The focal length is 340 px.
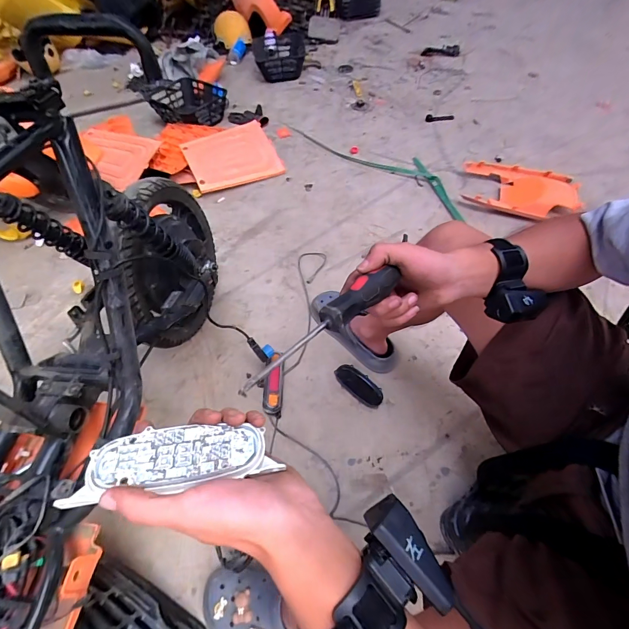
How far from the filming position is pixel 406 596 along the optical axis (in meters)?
0.219

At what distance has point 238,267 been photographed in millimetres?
1085

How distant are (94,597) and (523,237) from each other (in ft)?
2.555

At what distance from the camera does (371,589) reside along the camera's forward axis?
0.675ft

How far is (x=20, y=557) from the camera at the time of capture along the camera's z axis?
40.5cm

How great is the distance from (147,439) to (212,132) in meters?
1.548

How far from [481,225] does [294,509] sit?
119.6 cm

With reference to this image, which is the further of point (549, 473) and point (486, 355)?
point (486, 355)

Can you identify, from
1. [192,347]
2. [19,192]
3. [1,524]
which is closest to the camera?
[1,524]

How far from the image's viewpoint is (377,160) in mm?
1450

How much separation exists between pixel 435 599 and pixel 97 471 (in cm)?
24.9

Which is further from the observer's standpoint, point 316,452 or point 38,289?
point 38,289

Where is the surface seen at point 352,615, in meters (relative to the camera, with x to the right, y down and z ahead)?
(0.022, 0.175, 0.196)

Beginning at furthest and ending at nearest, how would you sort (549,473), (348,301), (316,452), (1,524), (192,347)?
(192,347) → (316,452) → (1,524) → (549,473) → (348,301)

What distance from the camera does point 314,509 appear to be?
23.8 centimetres

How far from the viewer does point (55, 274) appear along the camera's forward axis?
3.594 ft

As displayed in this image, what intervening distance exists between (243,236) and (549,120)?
142.3 cm

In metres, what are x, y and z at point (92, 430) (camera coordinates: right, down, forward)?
(-0.383, 0.201, 0.581)

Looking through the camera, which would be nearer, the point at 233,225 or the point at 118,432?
the point at 118,432

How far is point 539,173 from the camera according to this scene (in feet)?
4.032

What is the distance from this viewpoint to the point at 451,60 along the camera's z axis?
6.495 feet

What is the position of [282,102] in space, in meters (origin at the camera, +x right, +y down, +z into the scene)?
(-0.170, -1.140, 1.811)

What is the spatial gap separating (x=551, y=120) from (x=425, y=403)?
57.45 inches
